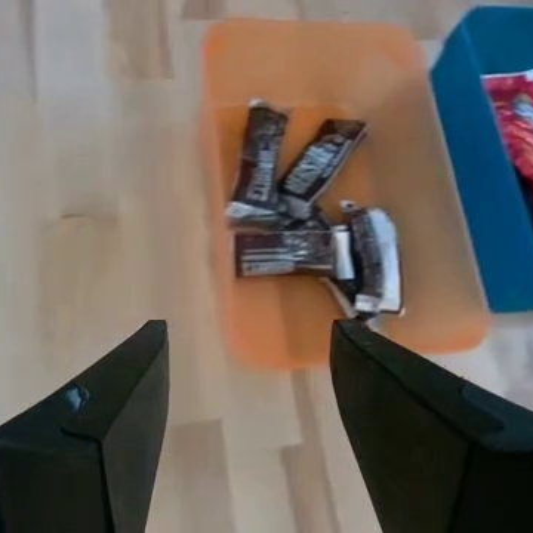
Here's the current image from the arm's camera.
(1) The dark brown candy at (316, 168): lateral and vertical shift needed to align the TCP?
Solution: right: 2 inches and up: 0 inches
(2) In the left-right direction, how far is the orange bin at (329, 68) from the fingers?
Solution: right: 2 inches
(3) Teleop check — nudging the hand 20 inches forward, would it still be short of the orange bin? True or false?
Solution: false
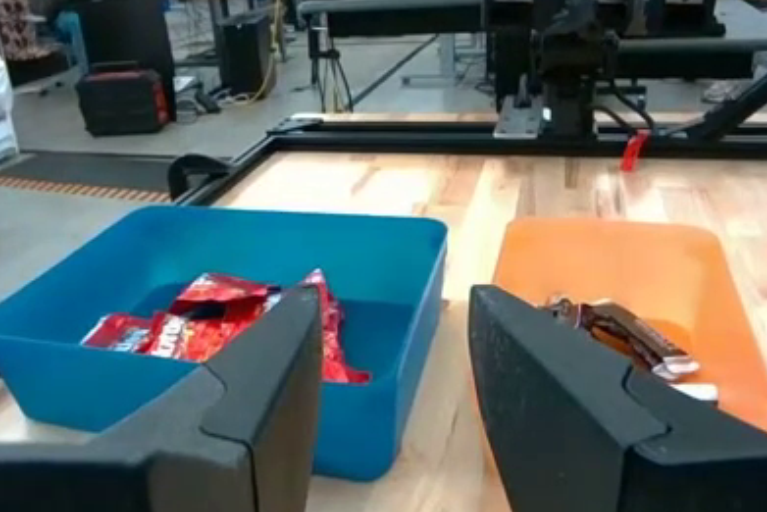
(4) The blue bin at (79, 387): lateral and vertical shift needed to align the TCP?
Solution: left: 6 inches and down: 6 inches
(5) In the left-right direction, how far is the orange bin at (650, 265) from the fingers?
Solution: right: 8 inches
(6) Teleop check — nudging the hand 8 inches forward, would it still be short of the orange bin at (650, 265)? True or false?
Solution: true
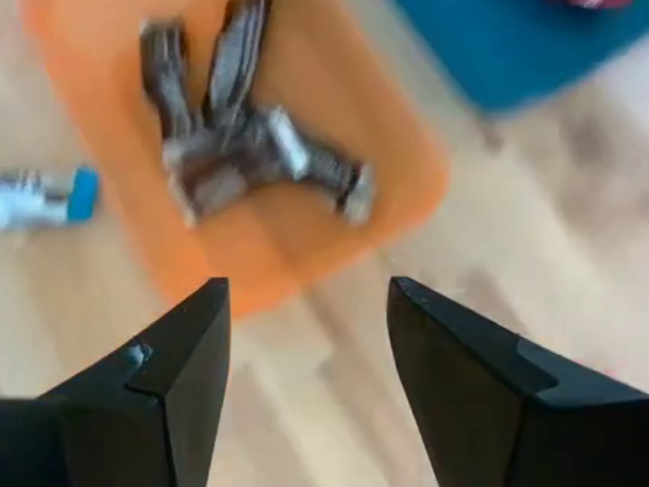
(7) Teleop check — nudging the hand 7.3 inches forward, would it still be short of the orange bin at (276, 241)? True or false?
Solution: false
